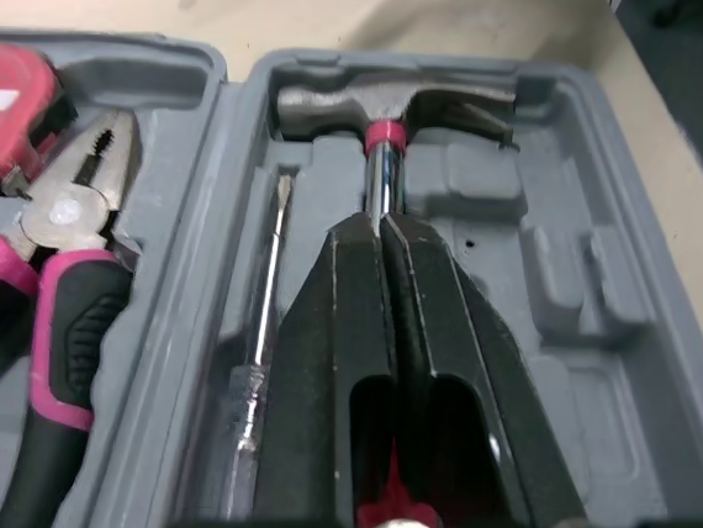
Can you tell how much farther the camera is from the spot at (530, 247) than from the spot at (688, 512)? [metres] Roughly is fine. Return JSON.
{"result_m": 0.04}

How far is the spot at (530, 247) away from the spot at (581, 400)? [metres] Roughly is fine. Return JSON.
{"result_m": 0.04}

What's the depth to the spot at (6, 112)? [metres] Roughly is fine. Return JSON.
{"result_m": 0.15}

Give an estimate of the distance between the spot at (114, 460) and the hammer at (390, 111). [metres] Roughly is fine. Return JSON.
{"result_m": 0.12}

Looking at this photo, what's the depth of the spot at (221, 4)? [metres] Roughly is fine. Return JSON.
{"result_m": 0.24}

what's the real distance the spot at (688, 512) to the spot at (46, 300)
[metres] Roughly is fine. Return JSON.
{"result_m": 0.15}

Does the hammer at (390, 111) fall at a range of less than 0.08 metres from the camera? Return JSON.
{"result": false}

